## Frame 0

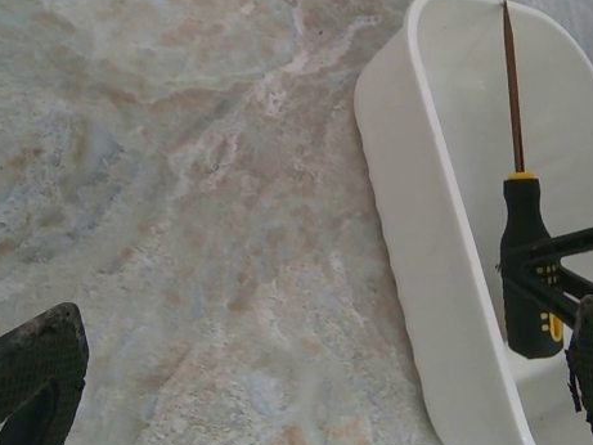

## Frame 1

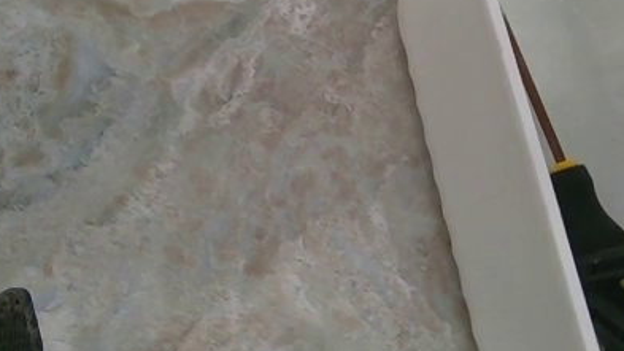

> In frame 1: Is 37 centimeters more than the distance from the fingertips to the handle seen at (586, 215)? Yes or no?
Yes.
